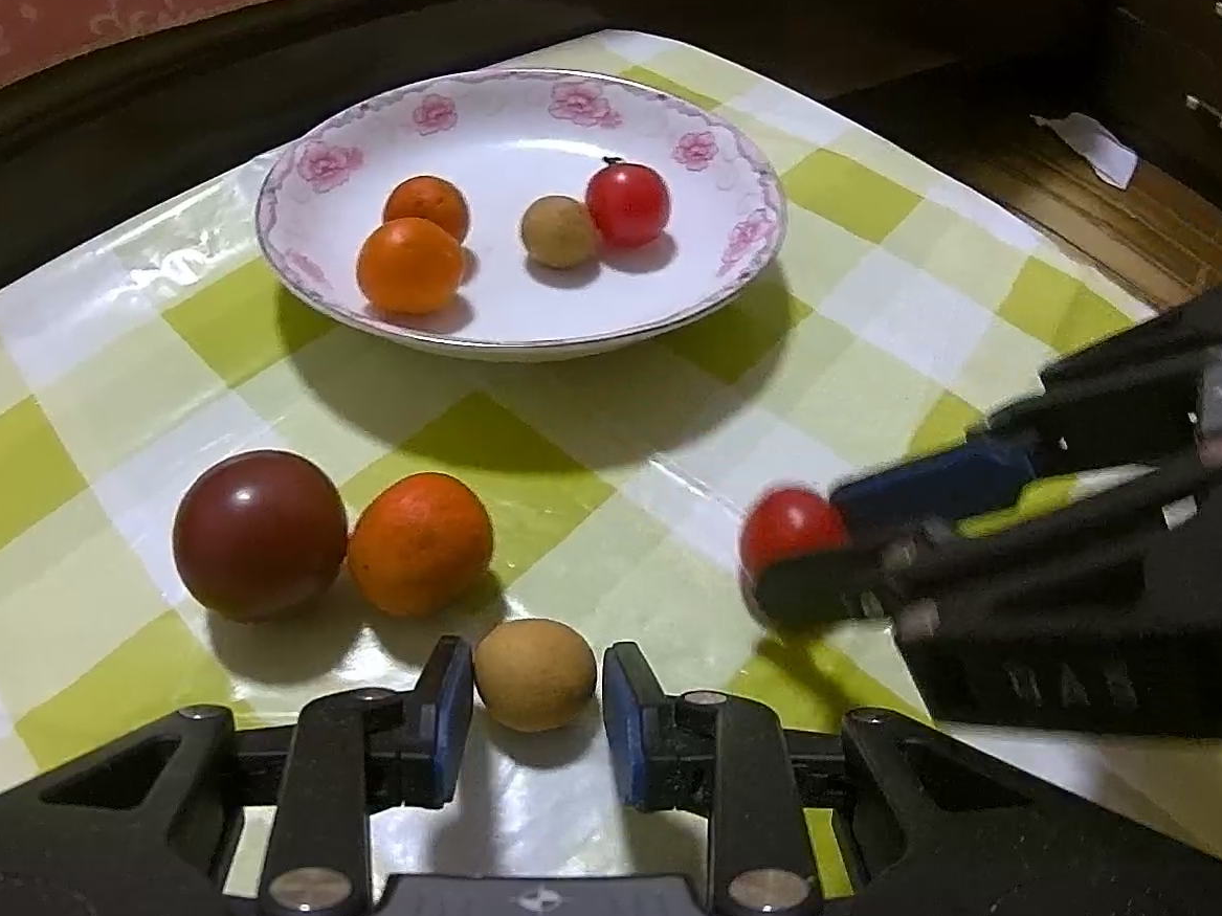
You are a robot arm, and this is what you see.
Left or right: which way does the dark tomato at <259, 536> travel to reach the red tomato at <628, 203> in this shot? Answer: right
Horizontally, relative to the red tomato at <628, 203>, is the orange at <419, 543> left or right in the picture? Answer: left
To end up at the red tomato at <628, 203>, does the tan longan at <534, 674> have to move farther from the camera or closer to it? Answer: farther
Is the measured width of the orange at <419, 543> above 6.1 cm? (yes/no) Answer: No.
